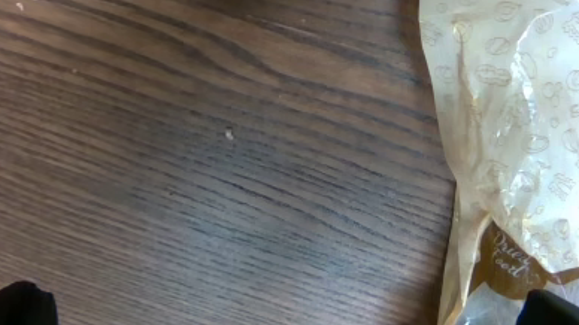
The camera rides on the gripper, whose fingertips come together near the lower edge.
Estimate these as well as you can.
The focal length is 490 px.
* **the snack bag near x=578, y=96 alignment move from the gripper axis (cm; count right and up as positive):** 7.4, 3.0
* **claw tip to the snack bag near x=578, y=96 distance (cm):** 9.0
